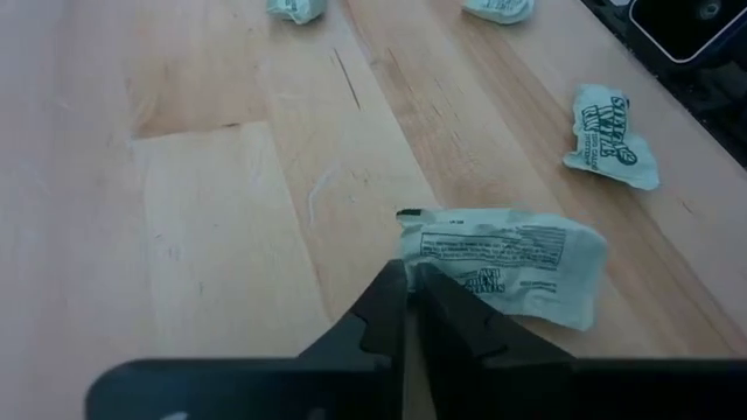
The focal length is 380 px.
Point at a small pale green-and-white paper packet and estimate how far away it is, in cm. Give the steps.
Location: (525, 257)
Opposite edges: (402, 236), (598, 279)
Span in the image = √((598 − 402)² + (279 − 236)²) = 201 px
Real span ≈ 5.6 cm
Depth = focal length × real span ÷ span in the image = 380 × 5.6 ÷ 201 = 10.6 cm
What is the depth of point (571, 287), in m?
0.105
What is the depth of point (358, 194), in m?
0.124
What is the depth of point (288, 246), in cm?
11.1
